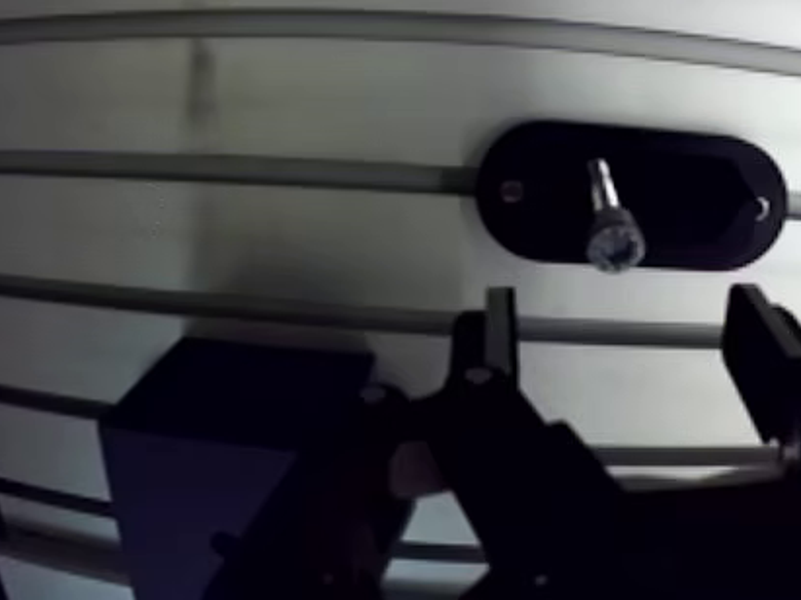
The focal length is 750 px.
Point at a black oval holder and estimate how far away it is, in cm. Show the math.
Pixel: (708, 199)
Opposite edges: (474, 185), (787, 214)
Apparent span = sqrt((787 - 474)^2 + (214 - 185)^2) = 314 px
Real span: about 10.5 cm
Distance = focal length * real span / apparent span = 750 * 10.5 / 314 = 25.1 cm
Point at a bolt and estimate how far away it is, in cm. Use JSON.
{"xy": [610, 219], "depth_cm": 19.8}
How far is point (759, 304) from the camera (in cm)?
16.1
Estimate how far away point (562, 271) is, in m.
0.254
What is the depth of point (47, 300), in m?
0.257
